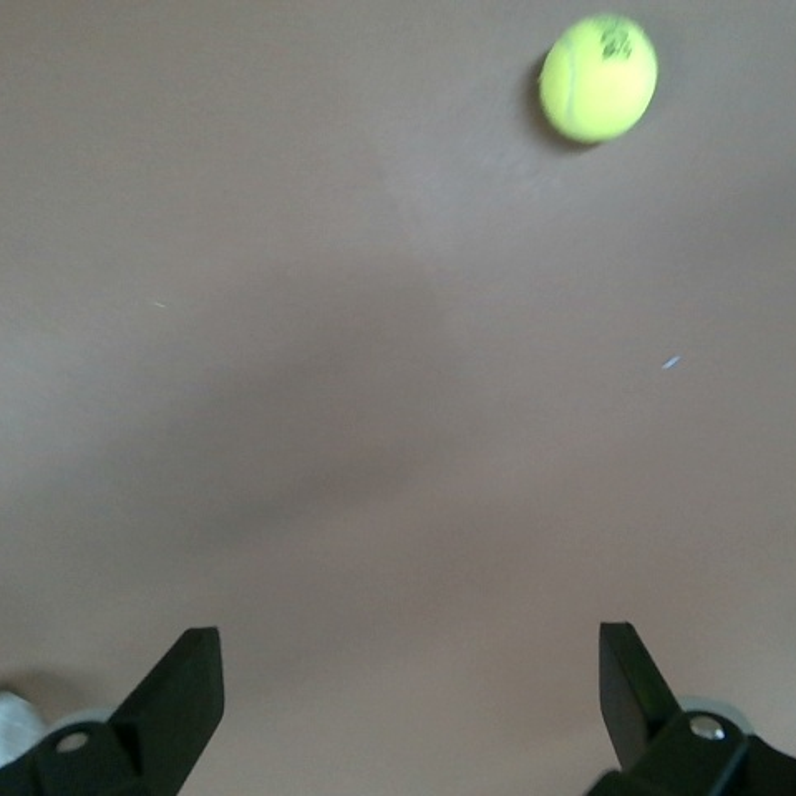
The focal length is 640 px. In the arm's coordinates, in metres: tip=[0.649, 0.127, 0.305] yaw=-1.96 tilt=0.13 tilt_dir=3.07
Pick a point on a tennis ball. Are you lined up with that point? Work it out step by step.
Tennis ball: at (599, 73)
Where the gripper would land: (415, 380)
Gap right in the picture ≈ 0.110 m
Gap up in the picture ≈ 0.190 m
Picture right, in the arm's axes = (cos(yaw), sin(yaw)) = (cos(-1.96), sin(-1.96)) = (-0.379, -0.925)
Picture up, in the arm's axes = (-sin(yaw), cos(yaw)) = (0.925, -0.379)
Move = gap right * picture right + gap up * picture up = 0.110 * (-0.379, -0.925) + 0.190 * (0.925, -0.379) = (0.134, -0.174) m
Target = tip + move = (0.649, 0.127) + (0.134, -0.174) = (0.783, -0.047) m
Distance to move = sqrt(0.134^2 + (-0.174)^2) = 0.220 m
Lined up (within 0.02 m)? 0.220 >= 0.02, so no
